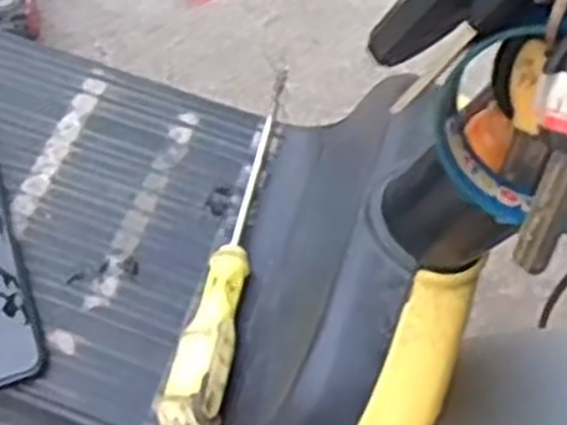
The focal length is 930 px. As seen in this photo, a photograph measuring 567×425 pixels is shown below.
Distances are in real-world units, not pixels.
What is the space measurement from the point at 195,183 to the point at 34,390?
0.158 m

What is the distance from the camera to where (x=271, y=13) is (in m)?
1.061

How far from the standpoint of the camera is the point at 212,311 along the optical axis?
515mm

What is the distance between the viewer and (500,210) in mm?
242

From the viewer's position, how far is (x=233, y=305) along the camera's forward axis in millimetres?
521

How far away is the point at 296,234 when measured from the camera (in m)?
0.566

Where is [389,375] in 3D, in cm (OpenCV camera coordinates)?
(4.4, 6.9, 41.6)

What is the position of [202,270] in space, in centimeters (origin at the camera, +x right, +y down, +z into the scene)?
(-4.9, 3.4, 55.4)

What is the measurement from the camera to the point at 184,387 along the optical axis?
487mm

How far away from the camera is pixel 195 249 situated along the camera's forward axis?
0.559 m

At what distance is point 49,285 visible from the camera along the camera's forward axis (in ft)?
1.744

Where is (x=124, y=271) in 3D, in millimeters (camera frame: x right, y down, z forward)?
(-93, 34, 544)

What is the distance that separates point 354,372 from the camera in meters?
0.417
